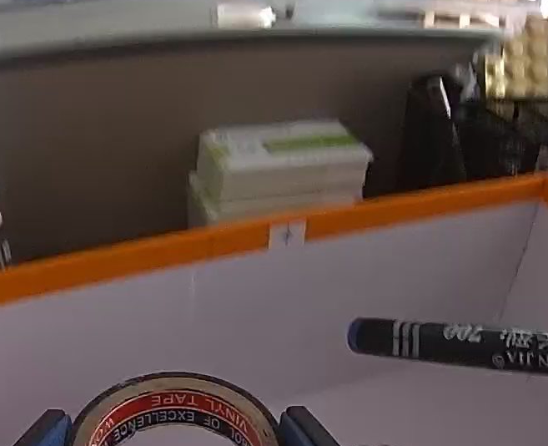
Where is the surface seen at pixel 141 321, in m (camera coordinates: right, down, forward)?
(-0.049, 0.036, 0.225)

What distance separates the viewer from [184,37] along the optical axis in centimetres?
34.8

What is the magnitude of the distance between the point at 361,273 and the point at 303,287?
1.08 inches

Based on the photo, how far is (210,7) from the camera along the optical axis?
0.350m

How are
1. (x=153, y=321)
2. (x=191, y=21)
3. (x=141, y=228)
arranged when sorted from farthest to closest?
(x=141, y=228) → (x=191, y=21) → (x=153, y=321)

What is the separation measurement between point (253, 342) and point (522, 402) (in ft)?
0.488

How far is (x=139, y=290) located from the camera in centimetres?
21.8

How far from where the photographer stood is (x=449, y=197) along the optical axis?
10.16 inches

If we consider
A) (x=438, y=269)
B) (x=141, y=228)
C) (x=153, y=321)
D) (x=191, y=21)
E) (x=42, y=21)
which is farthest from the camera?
(x=141, y=228)

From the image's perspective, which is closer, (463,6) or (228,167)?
(228,167)

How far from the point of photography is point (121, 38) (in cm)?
33.7

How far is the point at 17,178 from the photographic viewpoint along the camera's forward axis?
1.147 ft

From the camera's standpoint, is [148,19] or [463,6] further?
[463,6]

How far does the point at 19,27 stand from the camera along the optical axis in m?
0.317

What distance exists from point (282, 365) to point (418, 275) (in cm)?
7.3

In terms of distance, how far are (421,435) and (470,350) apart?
104 mm

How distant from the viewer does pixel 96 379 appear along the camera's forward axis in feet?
0.759

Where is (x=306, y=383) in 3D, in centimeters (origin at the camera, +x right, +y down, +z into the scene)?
(1.6, 7.4, 28.5)

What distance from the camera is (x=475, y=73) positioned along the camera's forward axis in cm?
40.7

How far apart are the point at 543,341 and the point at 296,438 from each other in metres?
0.086

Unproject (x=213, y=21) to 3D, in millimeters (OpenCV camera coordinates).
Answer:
(-33, -120, 355)

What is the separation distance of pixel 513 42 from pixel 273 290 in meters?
0.293

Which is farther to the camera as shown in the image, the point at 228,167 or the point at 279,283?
the point at 228,167
